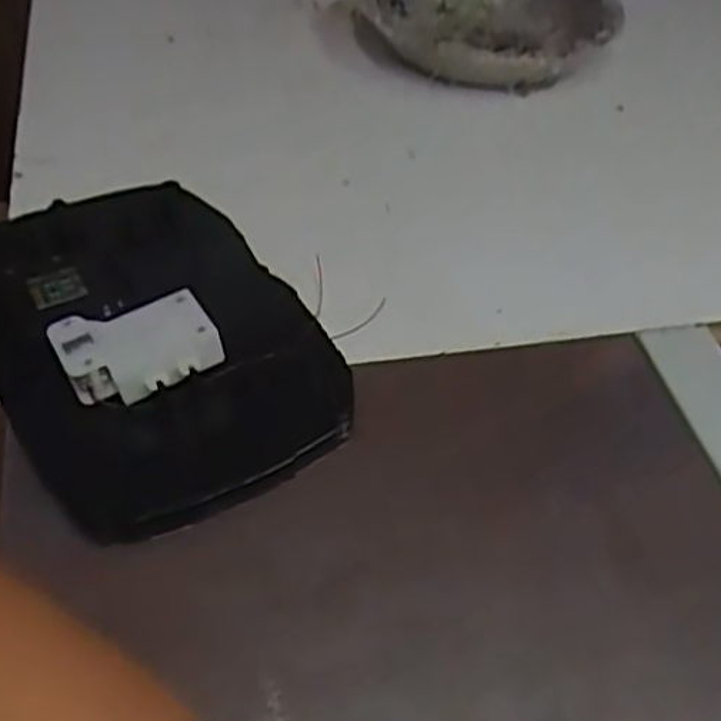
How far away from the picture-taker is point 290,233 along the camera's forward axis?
953mm

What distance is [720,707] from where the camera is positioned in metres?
0.304

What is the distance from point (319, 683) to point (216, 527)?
78 mm

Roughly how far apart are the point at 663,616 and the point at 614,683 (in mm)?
36

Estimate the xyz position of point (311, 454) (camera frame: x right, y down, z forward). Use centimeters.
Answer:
(-2.1, 4.0, 37.2)

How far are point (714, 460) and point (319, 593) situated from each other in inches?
7.16

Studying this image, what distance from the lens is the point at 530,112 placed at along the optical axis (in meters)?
0.618

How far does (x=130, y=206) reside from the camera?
496mm

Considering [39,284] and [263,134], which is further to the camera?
[263,134]

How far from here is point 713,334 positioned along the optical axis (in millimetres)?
450

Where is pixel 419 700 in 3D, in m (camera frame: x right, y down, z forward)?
(0.021, 0.121, 0.304)

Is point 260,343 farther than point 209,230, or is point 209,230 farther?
point 209,230

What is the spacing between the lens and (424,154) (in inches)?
22.41

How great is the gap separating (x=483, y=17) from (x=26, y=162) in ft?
1.253

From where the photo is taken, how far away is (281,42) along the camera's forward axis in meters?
0.739

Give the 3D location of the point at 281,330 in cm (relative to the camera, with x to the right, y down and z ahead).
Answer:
(-3.7, -1.4, 41.4)

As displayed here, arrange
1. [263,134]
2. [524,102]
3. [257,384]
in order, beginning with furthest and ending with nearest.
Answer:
[263,134]
[524,102]
[257,384]

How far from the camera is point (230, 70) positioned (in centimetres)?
74.0

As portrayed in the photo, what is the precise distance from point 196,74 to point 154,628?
1.767 ft

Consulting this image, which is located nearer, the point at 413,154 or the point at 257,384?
the point at 257,384

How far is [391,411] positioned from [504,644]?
0.117 m

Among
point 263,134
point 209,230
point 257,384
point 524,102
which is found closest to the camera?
point 257,384

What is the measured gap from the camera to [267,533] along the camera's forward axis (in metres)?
0.345
